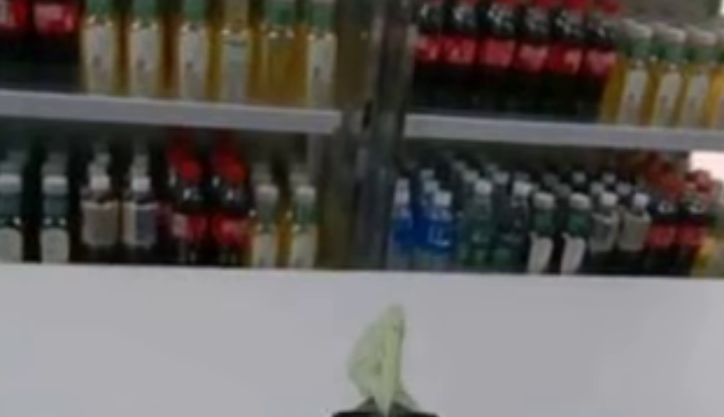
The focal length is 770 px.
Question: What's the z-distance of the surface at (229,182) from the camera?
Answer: around 1346 mm

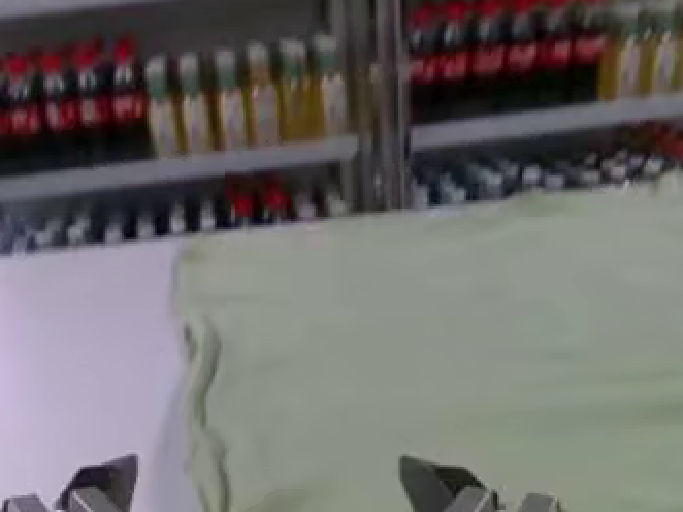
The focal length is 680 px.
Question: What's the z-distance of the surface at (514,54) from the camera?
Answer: around 1228 mm

